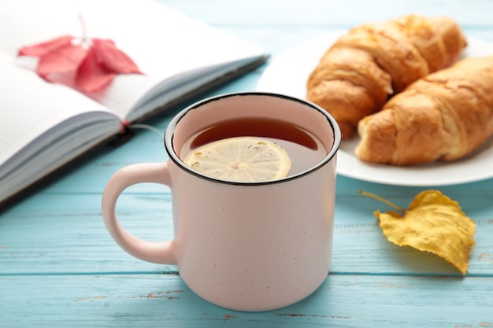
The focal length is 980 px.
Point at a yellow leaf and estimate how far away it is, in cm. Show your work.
Position in the image: (431, 227)
Opposite edges: (361, 193), (474, 243)
Span in the image = √((474 - 361)² + (243 - 193)²) = 124 px
True span ≈ 7.0 cm
Distance = focal length · true span / span in the image = 980 · 7.0 / 124 = 55.3 cm
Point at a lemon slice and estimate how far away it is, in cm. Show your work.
Position in the image: (240, 160)
Opposite edges: (185, 158), (290, 161)
Span in the image = √((290 - 185)² + (161 - 158)²) = 105 px
True span ≈ 5.4 cm
Distance = focal length · true span / span in the image = 980 · 5.4 / 105 = 50.4 cm
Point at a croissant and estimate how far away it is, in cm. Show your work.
Position in the image: (380, 65)
Opposite edges: (309, 100), (456, 24)
Span in the image = √((456 - 309)² + (100 - 24)²) = 165 px
True span ≈ 11.4 cm
Distance = focal length · true span / span in the image = 980 · 11.4 / 165 = 67.7 cm
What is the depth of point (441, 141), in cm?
61.5
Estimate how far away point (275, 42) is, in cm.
83.1
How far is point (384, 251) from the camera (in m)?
0.56
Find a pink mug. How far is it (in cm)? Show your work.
Position in the image: (242, 215)
Opposite edges: (105, 215), (331, 205)
Span in the image = √((331 - 105)² + (215 - 205)²) = 226 px
True span ≈ 11.2 cm
Distance = focal length · true span / span in the image = 980 · 11.2 / 226 = 48.6 cm
